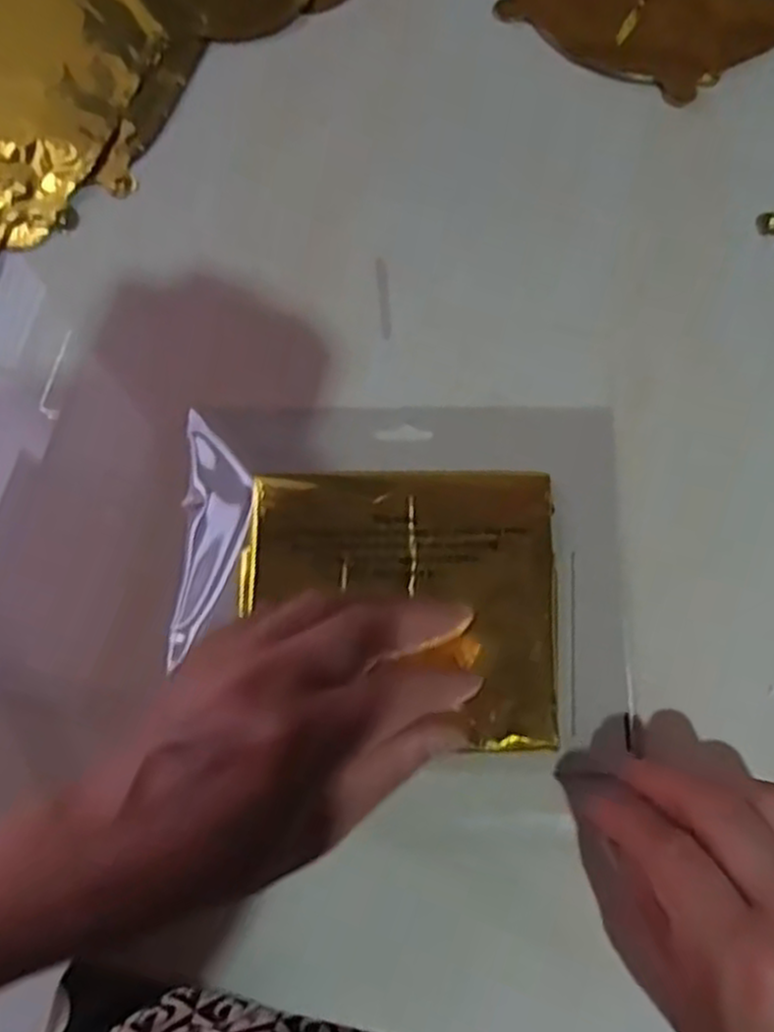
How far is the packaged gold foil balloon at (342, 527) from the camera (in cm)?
34.6
